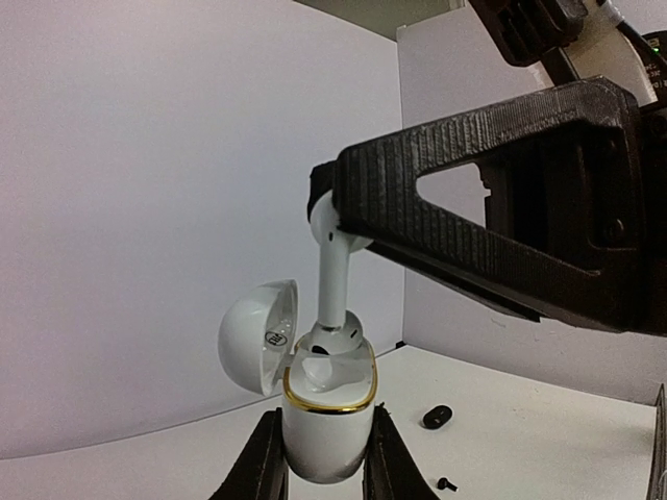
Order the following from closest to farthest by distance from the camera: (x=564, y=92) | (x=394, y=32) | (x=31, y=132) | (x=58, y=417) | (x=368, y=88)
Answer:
(x=564, y=92) → (x=31, y=132) → (x=58, y=417) → (x=368, y=88) → (x=394, y=32)

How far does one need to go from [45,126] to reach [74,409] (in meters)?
0.473

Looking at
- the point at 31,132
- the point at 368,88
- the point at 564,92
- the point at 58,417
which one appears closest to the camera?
the point at 564,92

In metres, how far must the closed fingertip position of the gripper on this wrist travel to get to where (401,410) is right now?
0.630

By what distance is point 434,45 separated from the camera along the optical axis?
0.865 m

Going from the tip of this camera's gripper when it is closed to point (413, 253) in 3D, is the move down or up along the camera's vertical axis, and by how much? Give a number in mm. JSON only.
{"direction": "up", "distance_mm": 51}

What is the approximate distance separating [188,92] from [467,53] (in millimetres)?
701

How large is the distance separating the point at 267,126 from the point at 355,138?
25.9cm

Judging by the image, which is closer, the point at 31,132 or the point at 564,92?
the point at 564,92

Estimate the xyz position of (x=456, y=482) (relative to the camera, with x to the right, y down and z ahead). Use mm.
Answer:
(195, 349, 412)

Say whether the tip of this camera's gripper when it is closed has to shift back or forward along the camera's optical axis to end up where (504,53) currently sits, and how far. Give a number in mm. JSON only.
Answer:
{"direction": "forward", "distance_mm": 17}

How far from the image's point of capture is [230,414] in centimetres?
62.9

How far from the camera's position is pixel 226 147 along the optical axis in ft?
2.090

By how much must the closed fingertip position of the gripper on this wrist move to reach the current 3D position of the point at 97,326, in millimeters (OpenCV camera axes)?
(-374, 85, 403)

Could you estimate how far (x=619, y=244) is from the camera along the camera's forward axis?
0.063m

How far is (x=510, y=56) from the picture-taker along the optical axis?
10.9 centimetres

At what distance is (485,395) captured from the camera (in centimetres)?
65.9

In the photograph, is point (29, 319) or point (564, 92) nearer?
point (564, 92)

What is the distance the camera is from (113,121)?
1.621 ft

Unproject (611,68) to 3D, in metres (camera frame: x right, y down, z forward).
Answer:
(0.099, -0.060, 0.084)

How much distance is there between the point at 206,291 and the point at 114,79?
16.38 inches

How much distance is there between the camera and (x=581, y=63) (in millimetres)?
89

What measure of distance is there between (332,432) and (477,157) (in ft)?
0.211

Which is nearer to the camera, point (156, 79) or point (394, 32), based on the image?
point (156, 79)

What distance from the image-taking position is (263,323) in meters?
0.077

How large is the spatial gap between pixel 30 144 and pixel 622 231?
0.646m

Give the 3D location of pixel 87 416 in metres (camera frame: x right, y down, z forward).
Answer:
(-0.414, 0.302, 0.476)
